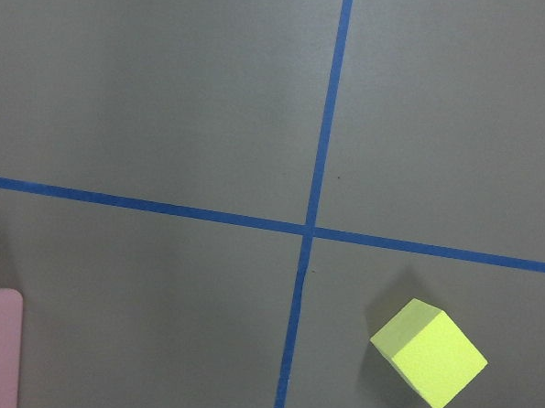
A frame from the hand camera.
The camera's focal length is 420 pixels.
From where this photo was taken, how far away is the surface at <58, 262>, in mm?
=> 393 mm
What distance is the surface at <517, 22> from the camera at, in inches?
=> 17.2 in
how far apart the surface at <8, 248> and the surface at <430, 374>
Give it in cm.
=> 39.1 cm
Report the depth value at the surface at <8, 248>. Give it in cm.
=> 39.1 cm
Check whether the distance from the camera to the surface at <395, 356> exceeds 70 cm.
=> Nope
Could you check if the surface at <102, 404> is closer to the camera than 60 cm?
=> Yep
